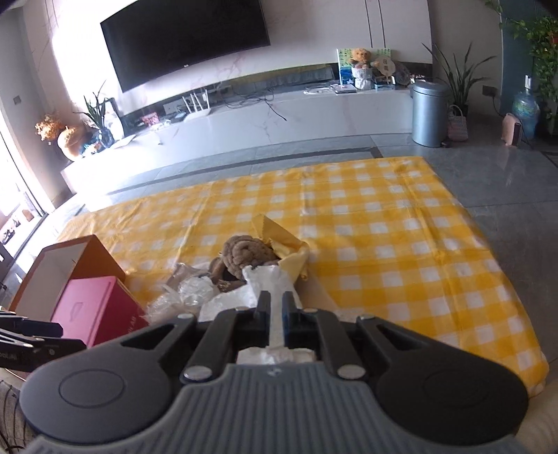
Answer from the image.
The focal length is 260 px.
* **measured depth of pixel (289,156):** 1.56 meters
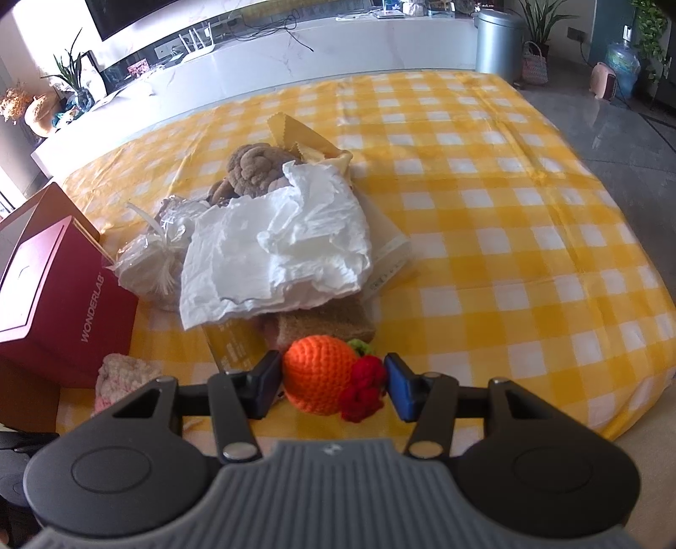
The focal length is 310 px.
* **measured depth of pixel (96,122):** 1.40 meters
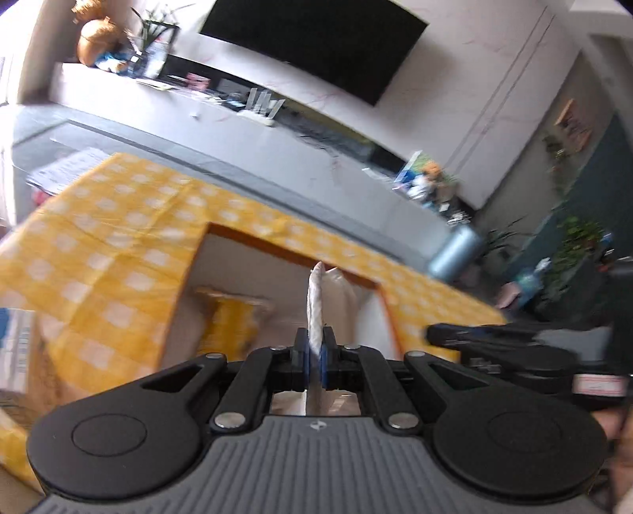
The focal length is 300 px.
* **measured depth of pixel (343,106):** 1.69 meters
